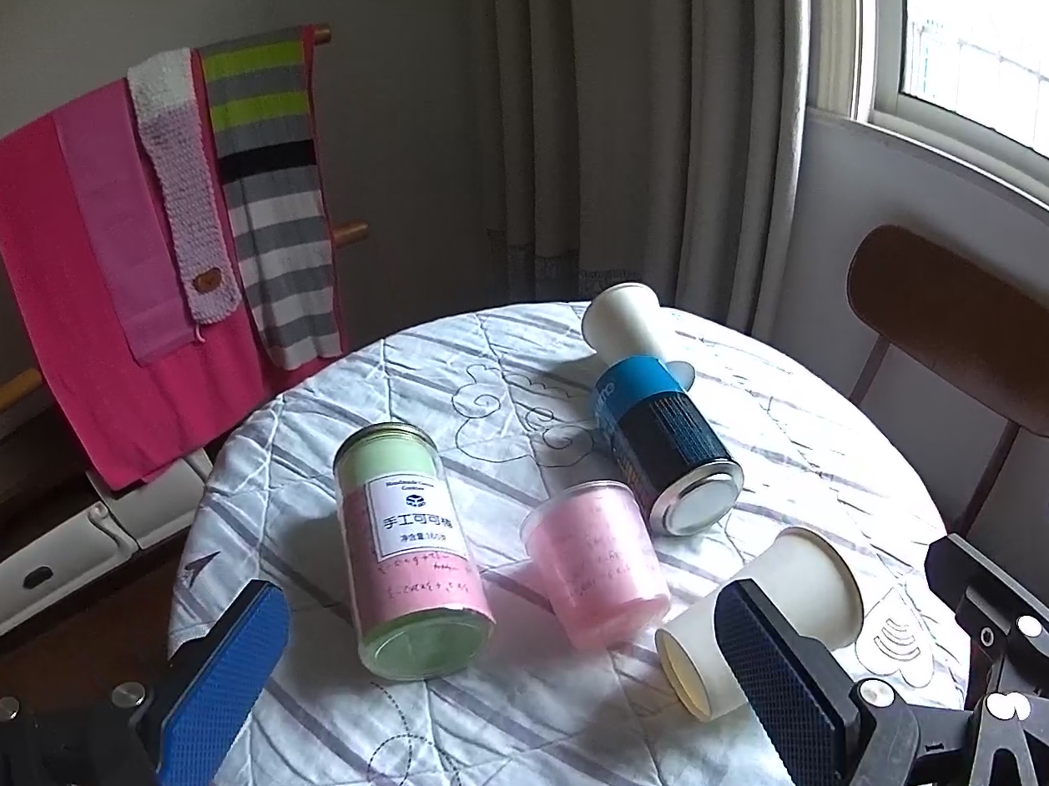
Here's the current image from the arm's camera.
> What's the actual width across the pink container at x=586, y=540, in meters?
About 0.059 meters, judging by the image.
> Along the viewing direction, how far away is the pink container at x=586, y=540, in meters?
Roughly 0.248 meters.
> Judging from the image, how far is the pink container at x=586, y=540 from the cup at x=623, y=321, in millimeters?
Around 213 millimeters.
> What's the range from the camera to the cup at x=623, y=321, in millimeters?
395 millimeters or so.
